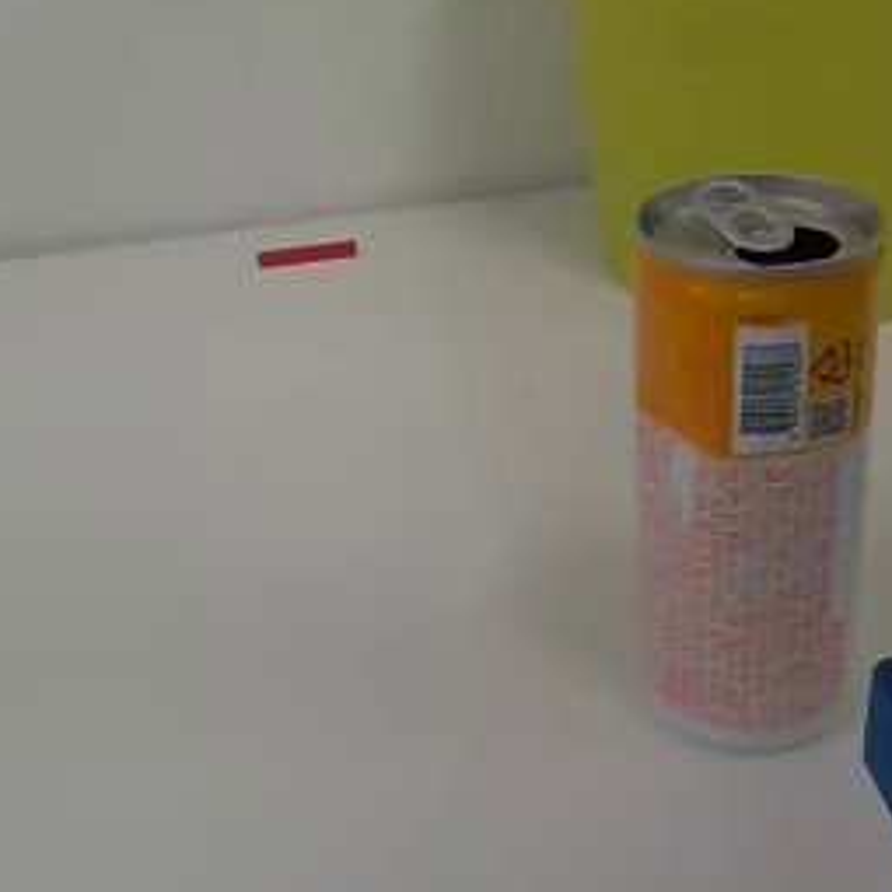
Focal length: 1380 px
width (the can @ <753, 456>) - 1.9 in
